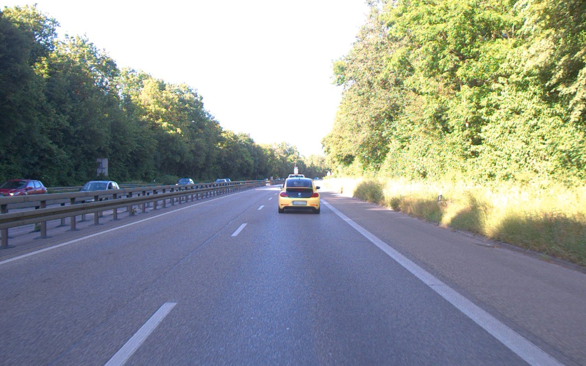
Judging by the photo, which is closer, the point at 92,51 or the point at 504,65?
the point at 504,65

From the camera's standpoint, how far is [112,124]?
73.1 metres

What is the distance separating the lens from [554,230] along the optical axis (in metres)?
11.5

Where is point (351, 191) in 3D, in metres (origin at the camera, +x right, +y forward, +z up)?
(5.10, 48.91, -0.71)

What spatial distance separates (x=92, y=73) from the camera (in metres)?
76.1

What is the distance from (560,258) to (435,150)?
22.4 meters

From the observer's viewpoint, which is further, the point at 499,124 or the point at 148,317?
the point at 499,124

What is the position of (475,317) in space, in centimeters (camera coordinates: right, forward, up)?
(207, 640, -145)

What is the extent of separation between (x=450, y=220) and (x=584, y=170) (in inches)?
169

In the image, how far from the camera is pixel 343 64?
58458mm

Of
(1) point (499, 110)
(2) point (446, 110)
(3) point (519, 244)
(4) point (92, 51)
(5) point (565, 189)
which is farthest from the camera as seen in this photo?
(4) point (92, 51)

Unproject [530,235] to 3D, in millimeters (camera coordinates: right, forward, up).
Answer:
(5224, 12408, -1103)

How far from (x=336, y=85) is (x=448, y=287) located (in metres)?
58.8

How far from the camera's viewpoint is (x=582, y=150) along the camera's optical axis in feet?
52.9

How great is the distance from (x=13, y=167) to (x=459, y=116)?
119 feet

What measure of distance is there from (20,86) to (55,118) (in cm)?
1867

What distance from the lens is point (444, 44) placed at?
26.1m

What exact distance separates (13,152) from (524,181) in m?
40.9

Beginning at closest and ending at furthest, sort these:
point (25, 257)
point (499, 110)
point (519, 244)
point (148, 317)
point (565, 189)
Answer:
point (148, 317)
point (25, 257)
point (519, 244)
point (565, 189)
point (499, 110)

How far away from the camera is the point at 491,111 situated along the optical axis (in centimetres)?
2485

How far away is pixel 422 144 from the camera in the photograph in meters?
36.2

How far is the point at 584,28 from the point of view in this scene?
15333 mm

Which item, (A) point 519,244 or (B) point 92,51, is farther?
(B) point 92,51
